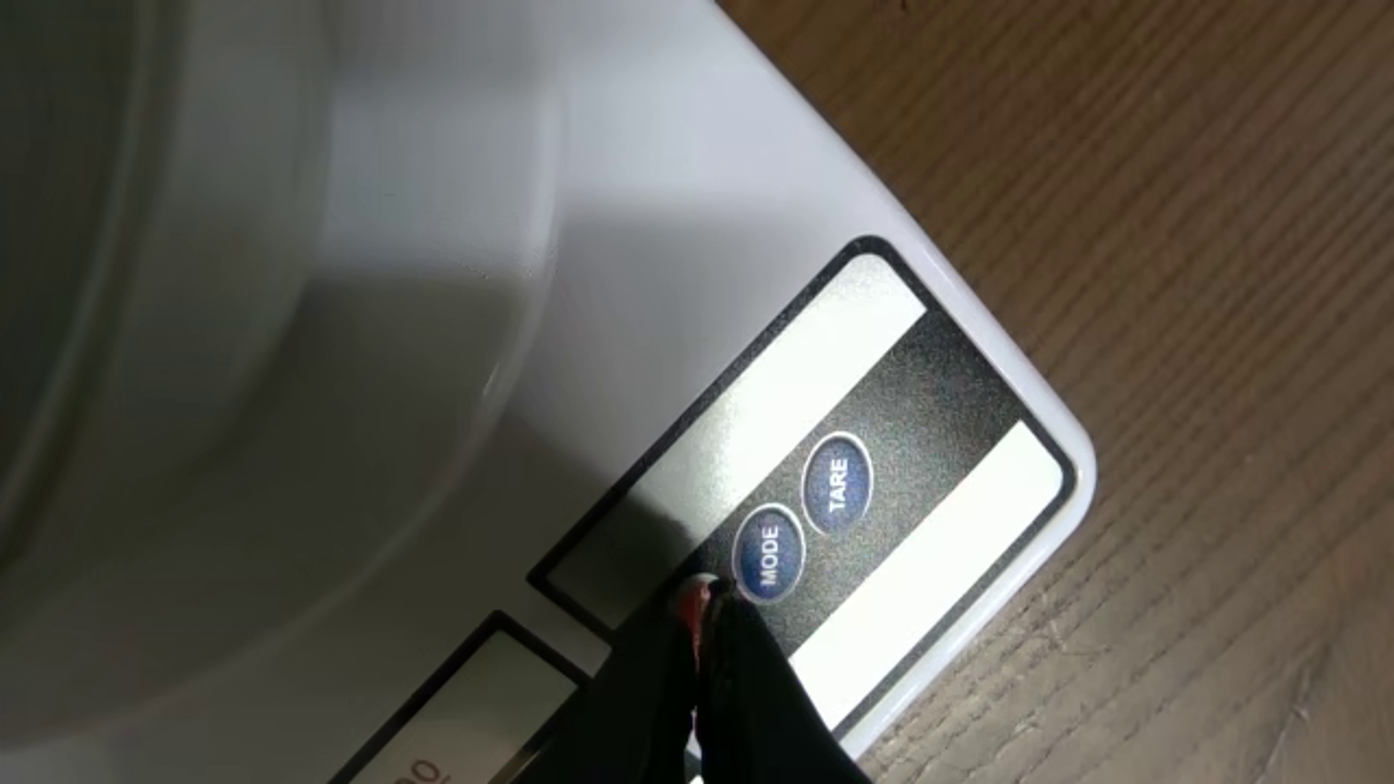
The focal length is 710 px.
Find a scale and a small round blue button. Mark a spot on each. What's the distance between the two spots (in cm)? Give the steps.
Scale: at (748, 403), depth ≈ 9.9 cm
Small round blue button: at (767, 556), depth ≈ 10.4 cm
Difference across the image ≈ 2.3 cm
Depth difference = 10.4 - 9.9 = 0.5 cm
Straight-line distance = sqrt(difference across the image^2 + depth difference^2) = sqrt(2.3^2 + 0.5^2) = 2.4 cm
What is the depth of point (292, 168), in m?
0.076
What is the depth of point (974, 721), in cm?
13.1
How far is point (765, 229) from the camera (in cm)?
9.5
